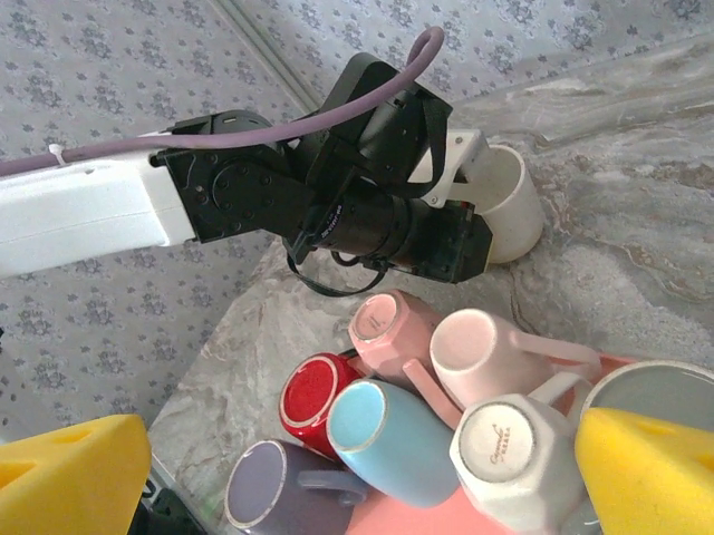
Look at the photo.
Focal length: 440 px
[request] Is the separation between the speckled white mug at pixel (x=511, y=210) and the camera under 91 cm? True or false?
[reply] True
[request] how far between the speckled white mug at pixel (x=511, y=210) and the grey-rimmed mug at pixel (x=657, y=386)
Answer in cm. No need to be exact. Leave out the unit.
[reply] 22
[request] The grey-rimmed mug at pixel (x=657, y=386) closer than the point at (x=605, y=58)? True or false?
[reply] True
